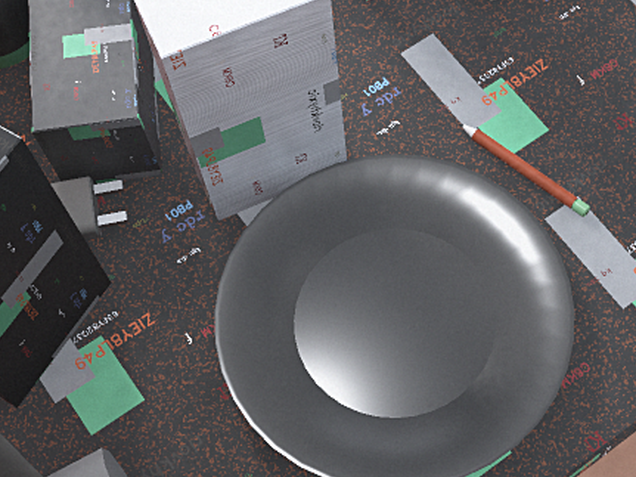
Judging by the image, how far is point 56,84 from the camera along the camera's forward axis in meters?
0.687

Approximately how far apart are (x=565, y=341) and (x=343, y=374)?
0.431 ft

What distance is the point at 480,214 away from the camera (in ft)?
2.282

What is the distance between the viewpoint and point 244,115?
0.631m

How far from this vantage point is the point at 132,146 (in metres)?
0.702

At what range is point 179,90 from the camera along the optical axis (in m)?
0.587

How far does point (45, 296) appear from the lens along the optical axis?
642 mm

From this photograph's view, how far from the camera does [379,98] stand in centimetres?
75.0

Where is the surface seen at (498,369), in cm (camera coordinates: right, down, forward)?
(10.5, 7.7, 65.8)

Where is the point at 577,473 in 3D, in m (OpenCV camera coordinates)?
(0.151, 0.137, 0.651)

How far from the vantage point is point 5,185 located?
55.6cm

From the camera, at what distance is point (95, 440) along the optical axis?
66.6 cm

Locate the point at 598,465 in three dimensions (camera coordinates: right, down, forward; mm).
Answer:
(312, 253, 1244)
